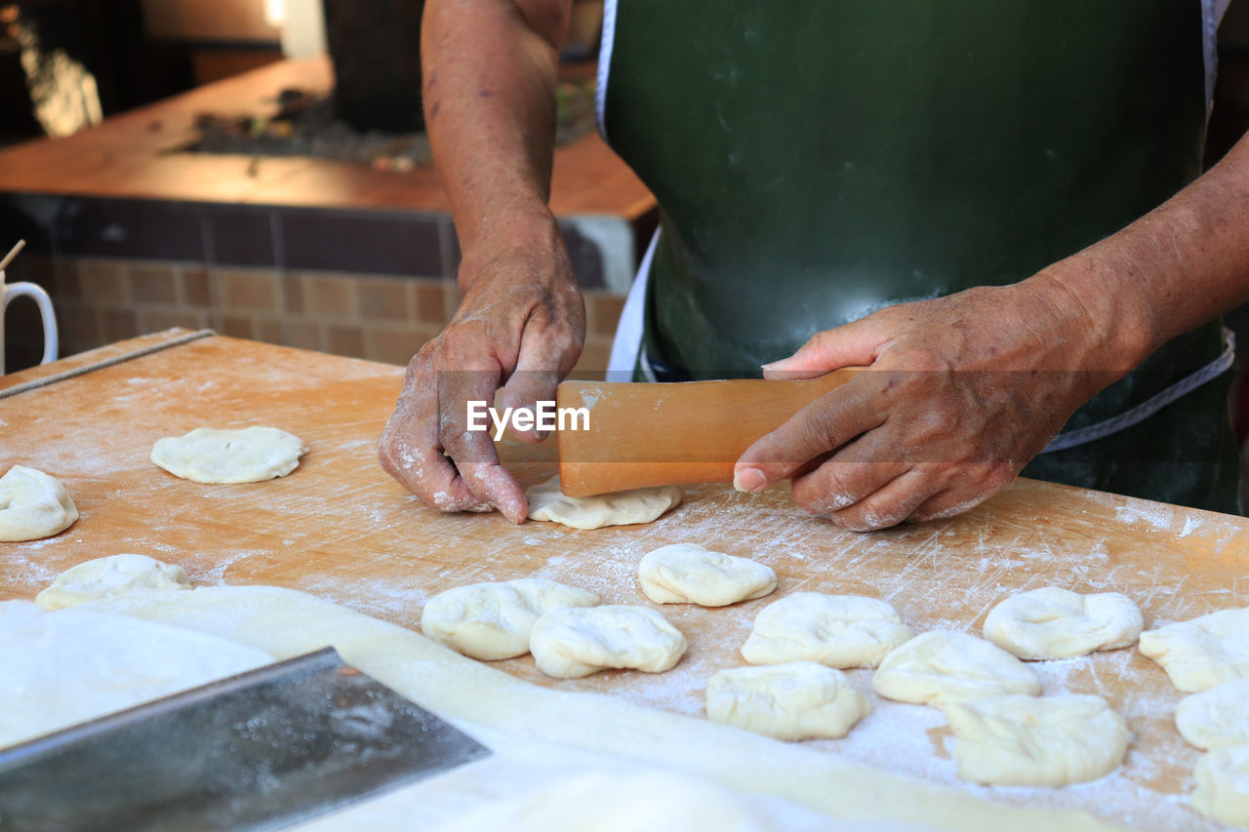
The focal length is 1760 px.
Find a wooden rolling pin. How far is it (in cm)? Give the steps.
Pixel: (671, 427)
Endpoints: (561, 453), (853, 375)
Size in pixels = √((853 - 561)² + (453 - 375)²) = 302 px
Actual size ≈ 15.7 cm
Depth = focal length × actual size / size in pixels = 1760 × 15.7 / 302 = 91.5 cm
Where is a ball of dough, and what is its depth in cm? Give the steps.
Pixel: (1037, 739)
Endpoints: (954, 736), (1127, 739)
Size in pixels = √((1127 - 954)² + (739 - 736)²) = 173 px
Actual size ≈ 7.2 cm
Depth = focal length × actual size / size in pixels = 1760 × 7.2 / 173 = 73.2 cm
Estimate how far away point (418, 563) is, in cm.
90.1
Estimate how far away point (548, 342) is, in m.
0.980
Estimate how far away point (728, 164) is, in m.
1.087
